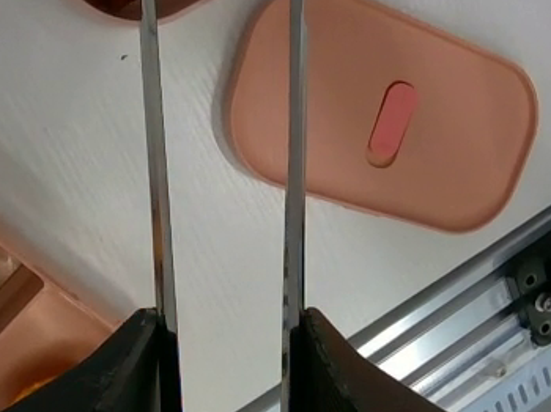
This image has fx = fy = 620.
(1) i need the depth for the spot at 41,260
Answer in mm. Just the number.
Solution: 288
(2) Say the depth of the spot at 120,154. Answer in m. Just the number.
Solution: 0.292
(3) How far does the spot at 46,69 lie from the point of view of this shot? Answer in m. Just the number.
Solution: 0.271
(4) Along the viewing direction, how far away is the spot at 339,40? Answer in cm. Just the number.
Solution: 31.7
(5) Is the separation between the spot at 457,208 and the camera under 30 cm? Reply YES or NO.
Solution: NO
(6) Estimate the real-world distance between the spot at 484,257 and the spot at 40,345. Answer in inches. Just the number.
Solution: 10.7
